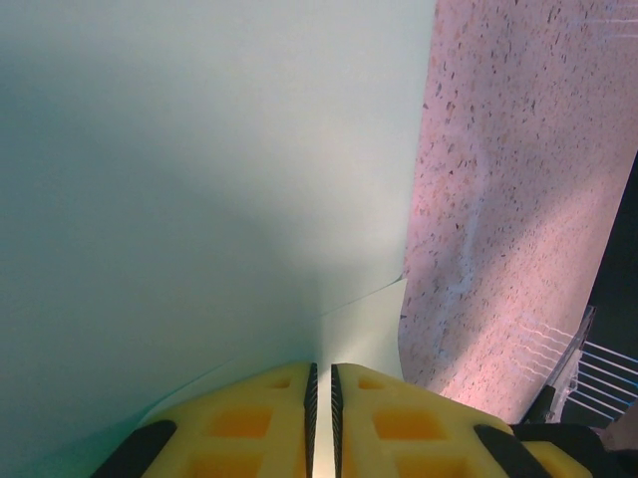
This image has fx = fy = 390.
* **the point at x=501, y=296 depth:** 202 millimetres.
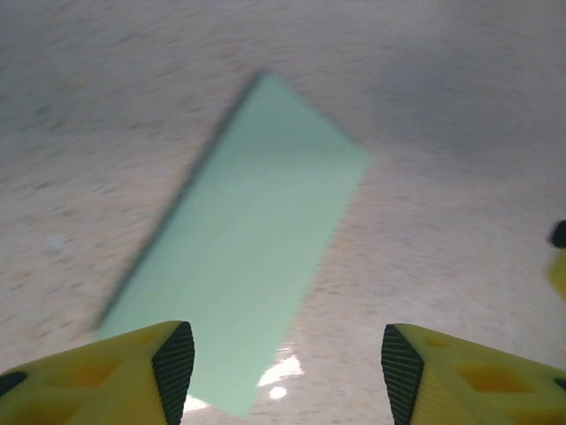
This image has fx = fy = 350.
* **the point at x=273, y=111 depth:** 239 millimetres.
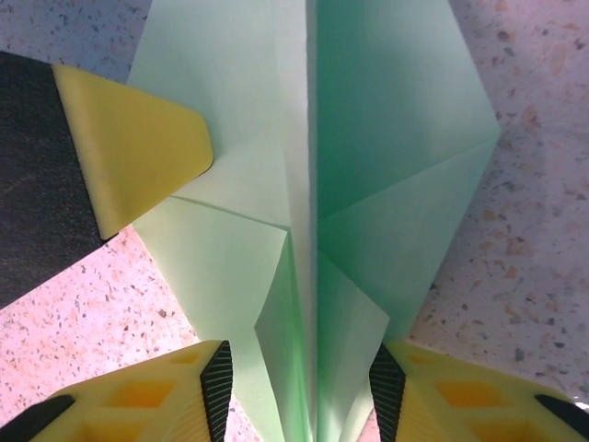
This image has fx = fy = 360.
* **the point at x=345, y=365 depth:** 88 millimetres.
